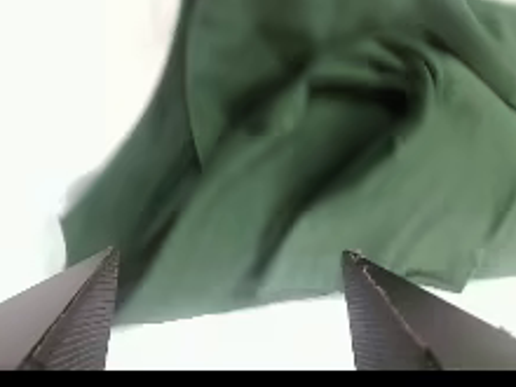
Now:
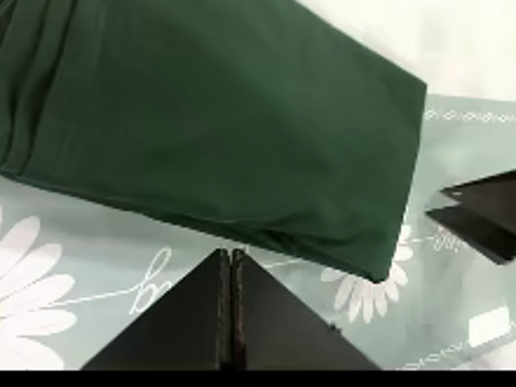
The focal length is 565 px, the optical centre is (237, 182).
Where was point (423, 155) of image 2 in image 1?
out of view
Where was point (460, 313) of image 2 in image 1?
out of view
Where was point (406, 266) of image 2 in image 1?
out of view
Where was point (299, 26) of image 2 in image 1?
out of view
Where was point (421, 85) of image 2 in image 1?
out of view
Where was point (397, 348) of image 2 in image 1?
out of view
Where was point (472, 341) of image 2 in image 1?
out of view
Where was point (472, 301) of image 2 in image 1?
out of view
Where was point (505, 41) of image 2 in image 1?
out of view
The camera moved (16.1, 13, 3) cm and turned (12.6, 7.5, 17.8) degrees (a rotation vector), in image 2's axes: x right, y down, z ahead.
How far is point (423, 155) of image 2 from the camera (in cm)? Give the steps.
Same point in image 1: out of view, so can't triangulate
Depth ≈ 51.2 cm
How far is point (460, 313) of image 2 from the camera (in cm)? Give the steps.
Same point in image 1: out of view, so can't triangulate
Depth ≈ 55.1 cm
